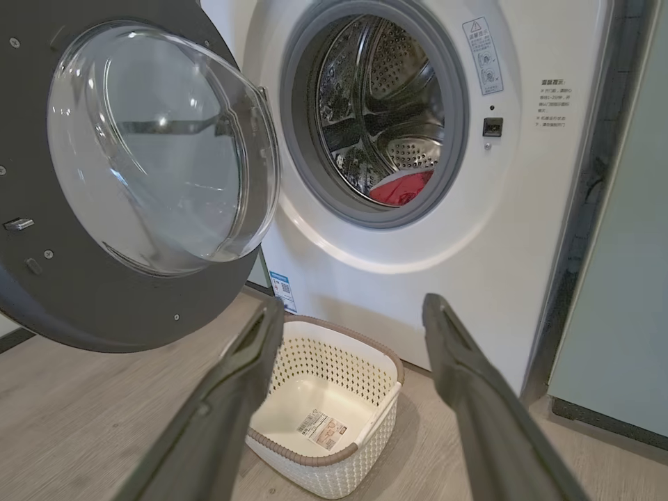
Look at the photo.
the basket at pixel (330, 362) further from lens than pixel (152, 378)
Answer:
no
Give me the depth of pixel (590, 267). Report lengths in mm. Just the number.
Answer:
402
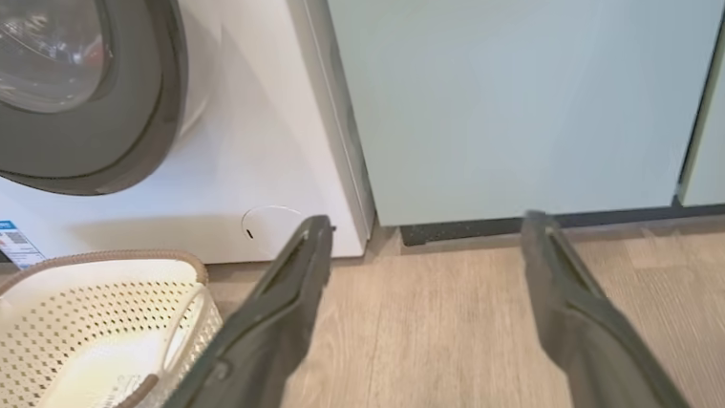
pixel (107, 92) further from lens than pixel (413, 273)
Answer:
no
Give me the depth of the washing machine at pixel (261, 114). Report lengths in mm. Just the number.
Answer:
574
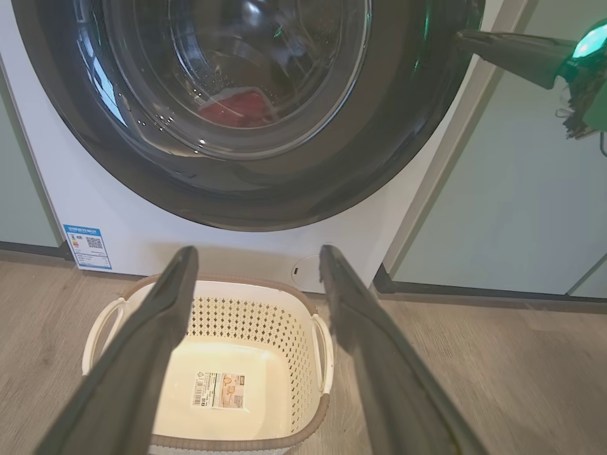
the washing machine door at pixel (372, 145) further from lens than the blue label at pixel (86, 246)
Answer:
no
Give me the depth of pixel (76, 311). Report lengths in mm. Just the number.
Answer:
573
